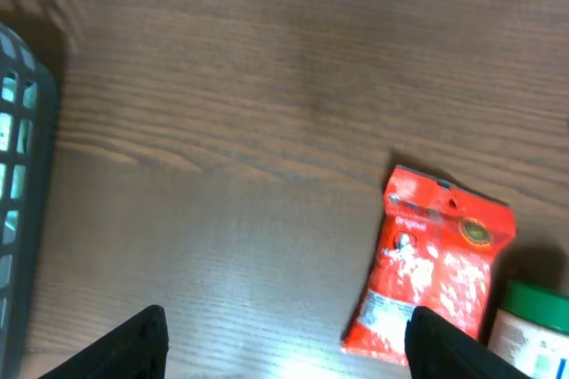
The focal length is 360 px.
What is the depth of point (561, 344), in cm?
25.5
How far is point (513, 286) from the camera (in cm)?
28.8
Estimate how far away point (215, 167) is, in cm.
32.8
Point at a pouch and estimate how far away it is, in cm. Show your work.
Location: (435, 265)
Edge pixels: (374, 253), (490, 284)
Apparent size = √((490 - 374)² + (284 - 253)²) = 120 px
True size ≈ 9.4 cm
Depth = focal length × true size / apparent size = 360 × 9.4 / 120 = 28.2 cm
